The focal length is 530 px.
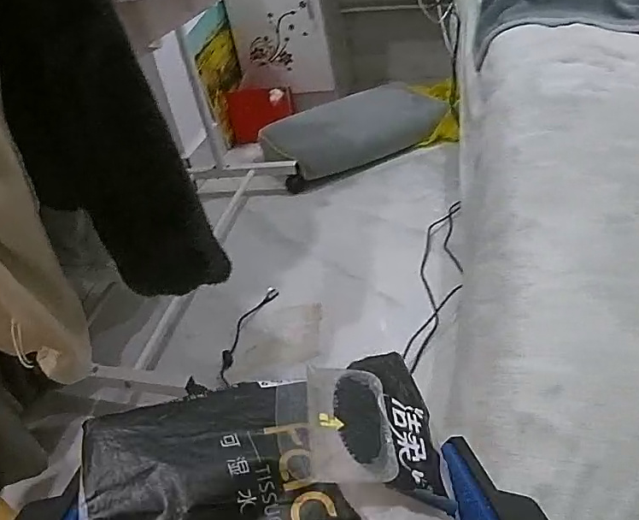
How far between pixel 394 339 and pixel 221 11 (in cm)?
112.4

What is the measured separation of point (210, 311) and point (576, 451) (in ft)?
2.708

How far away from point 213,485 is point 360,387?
0.037 meters

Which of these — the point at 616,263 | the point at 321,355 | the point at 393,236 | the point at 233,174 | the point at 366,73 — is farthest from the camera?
the point at 366,73

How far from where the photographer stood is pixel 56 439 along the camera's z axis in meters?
0.763

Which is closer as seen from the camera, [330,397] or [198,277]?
[330,397]

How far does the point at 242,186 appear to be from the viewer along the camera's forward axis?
1.202 m

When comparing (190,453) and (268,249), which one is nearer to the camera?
(190,453)

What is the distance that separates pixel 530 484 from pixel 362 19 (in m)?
1.678

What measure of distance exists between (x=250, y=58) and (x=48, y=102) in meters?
1.165

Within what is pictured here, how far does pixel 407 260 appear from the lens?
997mm

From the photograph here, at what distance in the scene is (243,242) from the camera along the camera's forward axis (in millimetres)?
1125

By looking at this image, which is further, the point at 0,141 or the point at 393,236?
the point at 393,236

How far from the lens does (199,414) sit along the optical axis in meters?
0.098

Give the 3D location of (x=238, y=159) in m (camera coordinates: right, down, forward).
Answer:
(-0.224, -0.285, 1.454)

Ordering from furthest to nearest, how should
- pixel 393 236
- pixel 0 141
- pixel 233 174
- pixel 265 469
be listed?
pixel 233 174
pixel 393 236
pixel 0 141
pixel 265 469

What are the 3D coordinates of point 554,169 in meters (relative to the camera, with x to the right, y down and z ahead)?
(0.187, -0.074, 0.384)

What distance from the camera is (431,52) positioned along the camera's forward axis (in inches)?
64.06

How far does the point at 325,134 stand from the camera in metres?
1.276

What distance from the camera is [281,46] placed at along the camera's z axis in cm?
149.7

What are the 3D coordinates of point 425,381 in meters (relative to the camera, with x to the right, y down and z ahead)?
(0.159, 0.179, 0.762)

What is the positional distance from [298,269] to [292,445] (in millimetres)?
932

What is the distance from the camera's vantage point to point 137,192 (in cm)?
50.6
